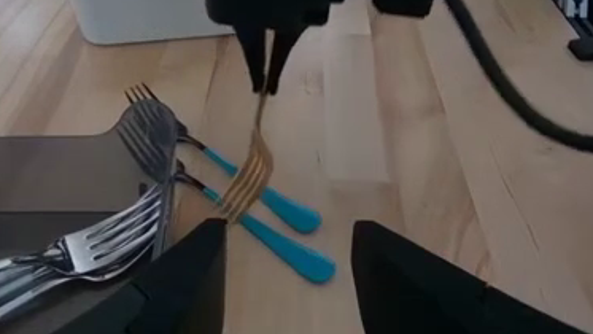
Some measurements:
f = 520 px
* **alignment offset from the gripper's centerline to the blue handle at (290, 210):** 1 centimetre to the right, 8 centimetres down
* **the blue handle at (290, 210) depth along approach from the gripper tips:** 19 centimetres
